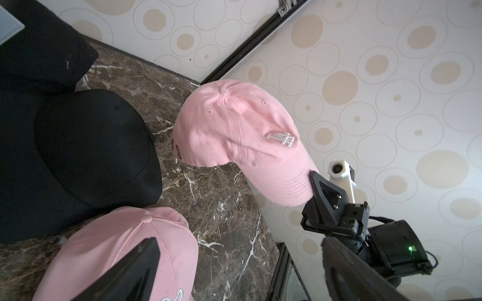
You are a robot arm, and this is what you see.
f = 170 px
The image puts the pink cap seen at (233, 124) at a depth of 24 cm.
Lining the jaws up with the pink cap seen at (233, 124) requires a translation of 1 cm to the left and 1 cm up.
